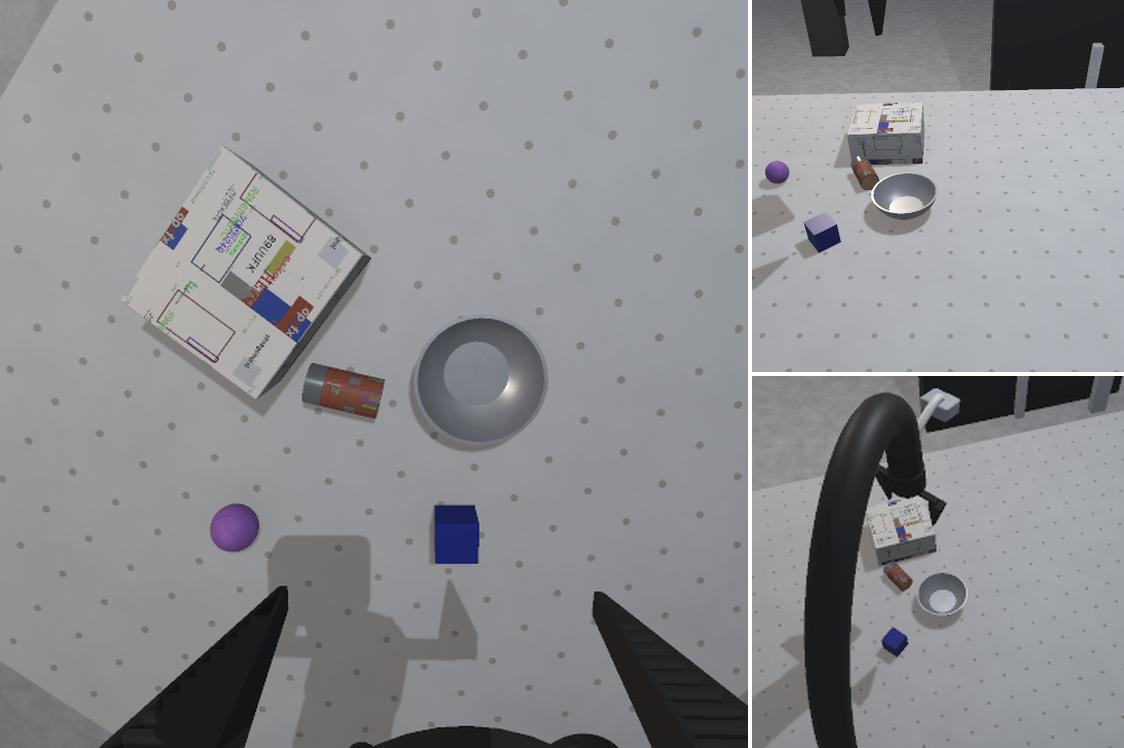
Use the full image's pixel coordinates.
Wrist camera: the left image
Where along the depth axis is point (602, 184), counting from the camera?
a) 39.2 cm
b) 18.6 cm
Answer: a
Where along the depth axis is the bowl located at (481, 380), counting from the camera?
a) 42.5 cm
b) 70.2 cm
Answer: a
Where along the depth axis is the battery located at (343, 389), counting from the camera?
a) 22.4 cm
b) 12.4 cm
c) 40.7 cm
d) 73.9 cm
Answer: c
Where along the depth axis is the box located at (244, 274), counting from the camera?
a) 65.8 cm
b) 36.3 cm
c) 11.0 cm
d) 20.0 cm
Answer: b
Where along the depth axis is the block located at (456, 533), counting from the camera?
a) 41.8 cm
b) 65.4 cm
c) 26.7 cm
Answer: a
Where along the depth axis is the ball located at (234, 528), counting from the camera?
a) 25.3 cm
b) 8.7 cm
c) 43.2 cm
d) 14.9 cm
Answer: c
